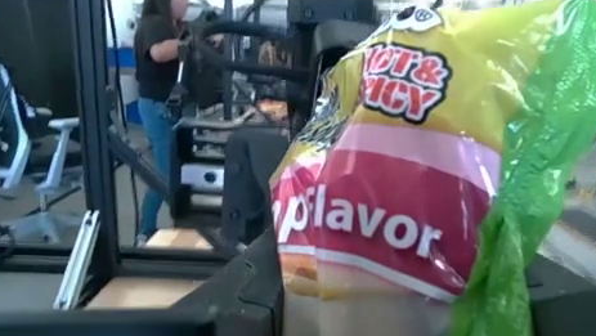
Does the gap between the lens and the spot at pixel (570, 233) exceed 200 inches?
no
what depth is the spot at pixel (95, 135) at
Tell me briefly.
24.2 inches from the camera.
What is the depth value of the spot at pixel (491, 104)? Tell me briefly.
Its depth is about 2.7 inches.
How far from the camera would you say the spot at pixel (80, 113) is? Tell me briefly.
Approximately 23.9 inches.
